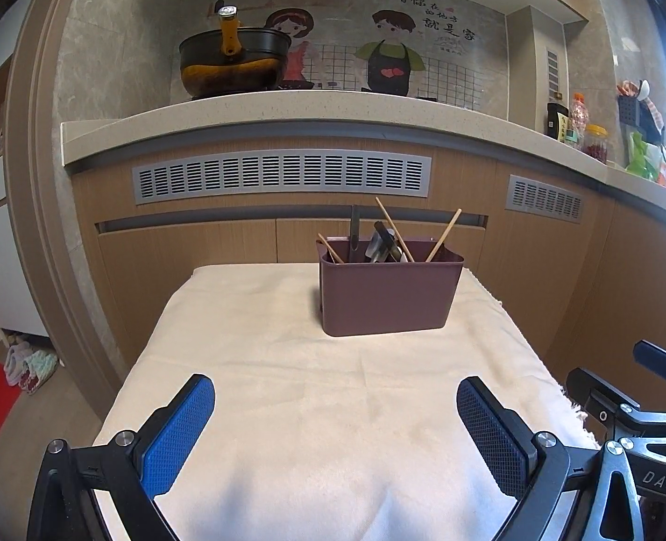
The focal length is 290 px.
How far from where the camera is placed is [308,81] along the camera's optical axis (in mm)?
879

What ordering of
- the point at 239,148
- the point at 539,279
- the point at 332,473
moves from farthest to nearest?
the point at 539,279 > the point at 239,148 > the point at 332,473

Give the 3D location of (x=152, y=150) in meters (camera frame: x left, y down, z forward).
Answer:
(0.350, -0.242, 0.445)

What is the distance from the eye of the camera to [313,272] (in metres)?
0.534

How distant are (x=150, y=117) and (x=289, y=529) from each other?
2.022 feet

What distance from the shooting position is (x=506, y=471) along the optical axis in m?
0.059

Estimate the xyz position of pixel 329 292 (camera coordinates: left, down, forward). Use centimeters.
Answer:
(0.4, 2.6, 33.8)

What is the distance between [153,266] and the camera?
0.547 m

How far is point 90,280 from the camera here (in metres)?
0.531

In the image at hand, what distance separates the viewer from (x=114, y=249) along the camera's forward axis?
20.40 inches

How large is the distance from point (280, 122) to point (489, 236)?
0.486m

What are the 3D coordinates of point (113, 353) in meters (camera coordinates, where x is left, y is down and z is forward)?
(0.614, 0.219, 0.604)

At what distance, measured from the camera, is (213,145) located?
45.8cm

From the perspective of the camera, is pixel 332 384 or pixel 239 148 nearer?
pixel 332 384

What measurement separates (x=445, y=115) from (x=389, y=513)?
1.863ft

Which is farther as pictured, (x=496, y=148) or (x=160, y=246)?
(x=160, y=246)

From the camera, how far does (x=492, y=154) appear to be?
1.610ft

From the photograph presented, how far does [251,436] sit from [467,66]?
4.337ft

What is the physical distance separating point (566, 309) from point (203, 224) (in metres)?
1.021

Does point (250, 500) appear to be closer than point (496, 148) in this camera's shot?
Yes

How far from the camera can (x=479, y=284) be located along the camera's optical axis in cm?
50.0

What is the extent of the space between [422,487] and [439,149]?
52.9 centimetres

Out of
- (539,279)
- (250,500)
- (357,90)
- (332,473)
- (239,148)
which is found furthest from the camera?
(357,90)
